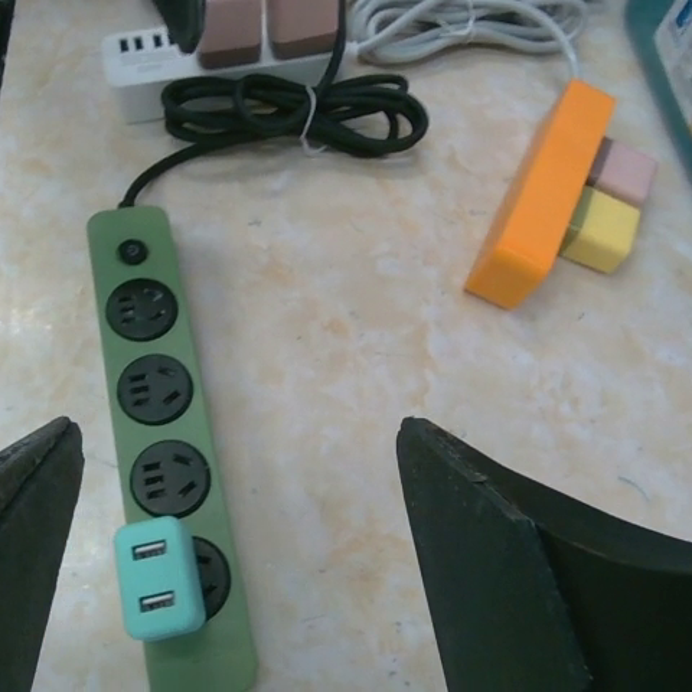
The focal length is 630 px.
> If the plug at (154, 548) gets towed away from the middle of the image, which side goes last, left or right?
Right
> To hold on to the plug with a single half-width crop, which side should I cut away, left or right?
Right
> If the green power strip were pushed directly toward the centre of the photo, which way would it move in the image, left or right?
Right
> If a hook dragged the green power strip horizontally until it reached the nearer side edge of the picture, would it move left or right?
Left
